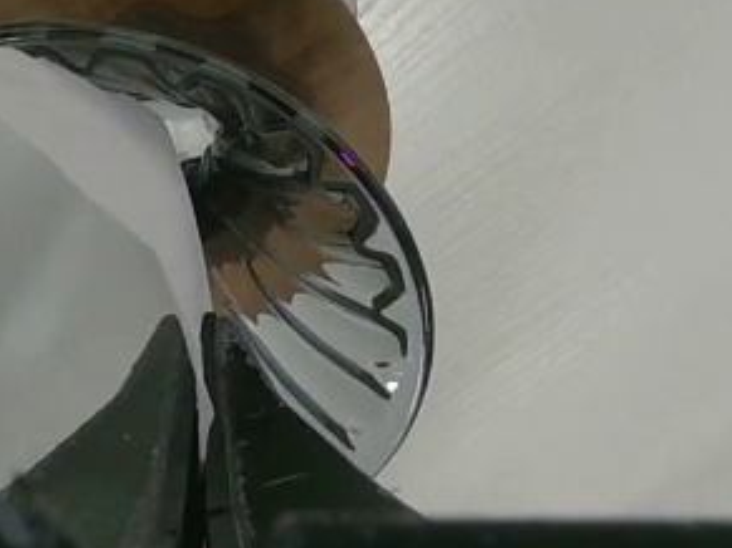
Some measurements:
> At what distance from the camera does the surface at [564, 164] appear, in meters? A rough figure will do. Use a full sentence.
From the lens, the surface at [564, 164] is about 0.36 m away.
> What's the depth to the surface at [630, 219], in meters? A rough figure will do. Use a full sentence.
Seen from the camera, the surface at [630, 219] lies at a depth of 0.37 m.
> What's the distance to the surface at [680, 36] from the camera position, in meters? A rough figure will do. Use a full sentence.
From the look of it, the surface at [680, 36] is 0.34 m from the camera.
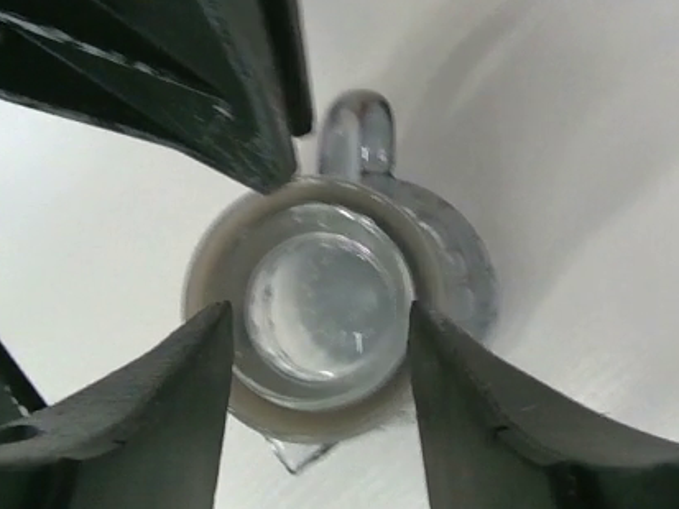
> At what distance from the camera does the surface at [454, 123] appear, in meters? A rough figure will do. Use a full sentence.
From the lens, the surface at [454, 123] is about 0.29 m away.
> What's the depth to the surface at [178, 53], in meters? A rough figure will do. Use a full sentence.
Seen from the camera, the surface at [178, 53] lies at a depth of 0.13 m.
> What's the distance to the surface at [579, 320] from the camera position, in meters? A rough figure will do. Use a full sentence.
From the look of it, the surface at [579, 320] is 0.27 m from the camera.
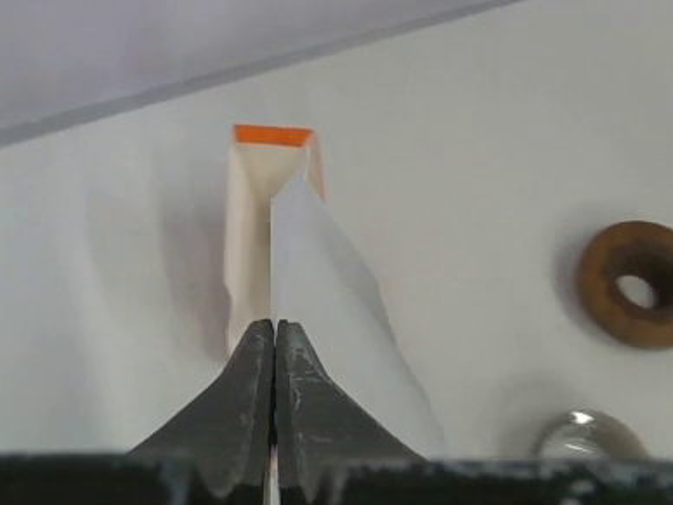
> At what distance from the camera does the surface at [628, 235] appear, in meters? A rough figure will do. Use a full sentence.
From the lens, the surface at [628, 235] is about 0.53 m away.
> What's the depth to the surface at [170, 209], in meters? A rough figure will do. Use a full sentence.
Seen from the camera, the surface at [170, 209] lies at a depth of 0.55 m.
> What's the distance to the surface at [136, 474] from the camera position, in meters? A rough figure will do. Use a full sentence.
From the look of it, the surface at [136, 474] is 0.03 m from the camera.
